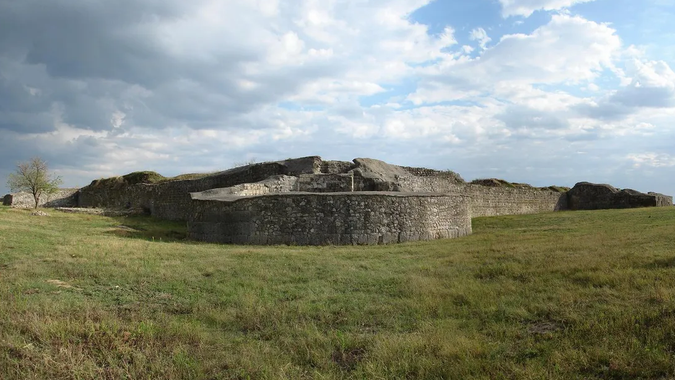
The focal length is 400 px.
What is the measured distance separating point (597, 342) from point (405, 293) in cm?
320

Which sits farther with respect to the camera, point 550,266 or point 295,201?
point 295,201

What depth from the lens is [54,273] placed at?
7519mm

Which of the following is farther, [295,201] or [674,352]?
[295,201]

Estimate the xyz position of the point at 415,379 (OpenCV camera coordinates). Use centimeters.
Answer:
(74, 181, 383)

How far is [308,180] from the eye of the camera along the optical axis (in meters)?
17.8

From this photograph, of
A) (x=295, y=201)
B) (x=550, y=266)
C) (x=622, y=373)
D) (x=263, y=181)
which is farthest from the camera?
(x=263, y=181)

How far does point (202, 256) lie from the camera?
1037cm

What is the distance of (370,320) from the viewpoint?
560cm

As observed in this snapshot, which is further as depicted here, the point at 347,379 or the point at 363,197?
the point at 363,197

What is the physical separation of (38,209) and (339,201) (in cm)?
2040

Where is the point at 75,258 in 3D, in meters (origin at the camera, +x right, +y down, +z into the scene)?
(-5.62, 1.48, 8.74)

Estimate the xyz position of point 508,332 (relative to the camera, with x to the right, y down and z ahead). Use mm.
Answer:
(2015, 1676, 4701)

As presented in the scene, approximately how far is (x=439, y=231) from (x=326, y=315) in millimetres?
10297

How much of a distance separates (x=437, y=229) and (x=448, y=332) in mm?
10670

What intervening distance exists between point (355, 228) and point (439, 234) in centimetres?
381

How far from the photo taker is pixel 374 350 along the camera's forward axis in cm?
436

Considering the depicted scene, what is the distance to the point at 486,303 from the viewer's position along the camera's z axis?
5.93 meters

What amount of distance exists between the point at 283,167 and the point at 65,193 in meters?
29.8

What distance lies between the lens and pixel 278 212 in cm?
1342

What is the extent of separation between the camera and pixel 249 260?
9.97 meters

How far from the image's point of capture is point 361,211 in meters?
13.5

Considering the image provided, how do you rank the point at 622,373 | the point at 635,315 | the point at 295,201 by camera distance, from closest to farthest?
the point at 622,373 < the point at 635,315 < the point at 295,201
